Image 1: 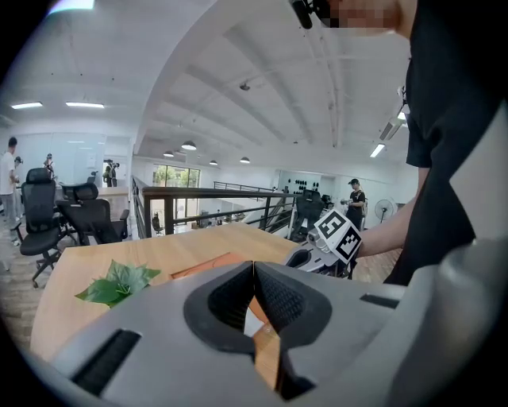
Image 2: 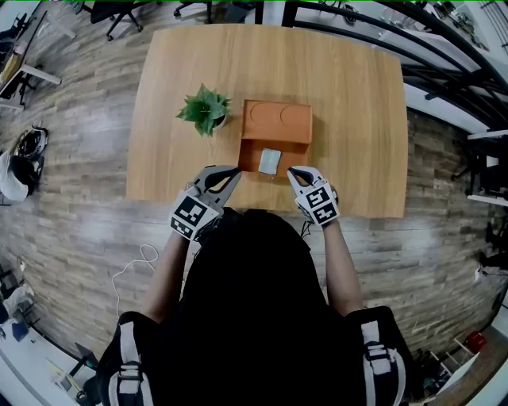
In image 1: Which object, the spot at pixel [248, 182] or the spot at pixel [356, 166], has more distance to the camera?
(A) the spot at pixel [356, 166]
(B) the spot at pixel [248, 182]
B
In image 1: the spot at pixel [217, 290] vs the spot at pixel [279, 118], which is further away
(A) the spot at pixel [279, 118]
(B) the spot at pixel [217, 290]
A
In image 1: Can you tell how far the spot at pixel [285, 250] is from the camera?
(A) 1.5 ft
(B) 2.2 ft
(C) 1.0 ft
B
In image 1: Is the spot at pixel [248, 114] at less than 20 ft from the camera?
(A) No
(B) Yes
B
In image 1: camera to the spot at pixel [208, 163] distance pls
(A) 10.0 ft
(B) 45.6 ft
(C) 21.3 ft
C
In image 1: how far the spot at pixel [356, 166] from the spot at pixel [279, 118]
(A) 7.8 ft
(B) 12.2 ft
B
